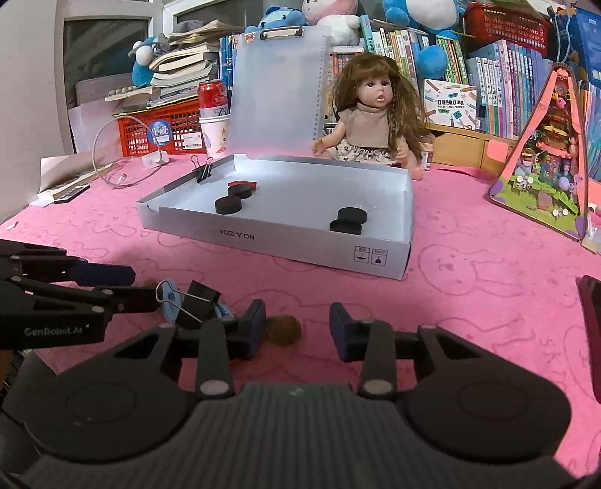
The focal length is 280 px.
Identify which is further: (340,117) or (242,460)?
(340,117)

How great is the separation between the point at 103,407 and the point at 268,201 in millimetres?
330

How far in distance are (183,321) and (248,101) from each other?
1.764 feet

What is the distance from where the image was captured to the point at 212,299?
17.9 cm

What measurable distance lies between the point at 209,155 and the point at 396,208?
0.46m

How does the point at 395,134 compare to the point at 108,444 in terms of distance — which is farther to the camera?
the point at 395,134

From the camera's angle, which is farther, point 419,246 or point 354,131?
point 354,131

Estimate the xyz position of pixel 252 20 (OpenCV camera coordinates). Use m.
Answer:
(-0.147, -0.715, 0.698)

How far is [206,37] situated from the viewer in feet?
1.76

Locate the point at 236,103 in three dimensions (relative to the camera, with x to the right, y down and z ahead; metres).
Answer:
(-0.139, -0.311, 0.578)

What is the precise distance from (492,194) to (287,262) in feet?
1.15

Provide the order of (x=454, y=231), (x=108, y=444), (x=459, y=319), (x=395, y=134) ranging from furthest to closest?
1. (x=395, y=134)
2. (x=454, y=231)
3. (x=459, y=319)
4. (x=108, y=444)

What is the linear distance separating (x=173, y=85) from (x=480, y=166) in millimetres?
763

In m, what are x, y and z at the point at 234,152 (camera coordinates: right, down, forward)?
(-0.141, -0.194, 0.595)

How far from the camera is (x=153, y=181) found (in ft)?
1.61

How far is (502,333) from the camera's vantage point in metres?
0.16

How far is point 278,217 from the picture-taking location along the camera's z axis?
32.3 centimetres

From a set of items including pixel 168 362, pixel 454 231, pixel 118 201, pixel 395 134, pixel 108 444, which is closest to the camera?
pixel 108 444

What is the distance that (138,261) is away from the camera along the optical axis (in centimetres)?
25.3

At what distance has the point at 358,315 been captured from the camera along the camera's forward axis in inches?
7.57

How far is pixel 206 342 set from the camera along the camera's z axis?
0.08m

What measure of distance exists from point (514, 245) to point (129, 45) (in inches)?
46.01

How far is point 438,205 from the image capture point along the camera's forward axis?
0.36m
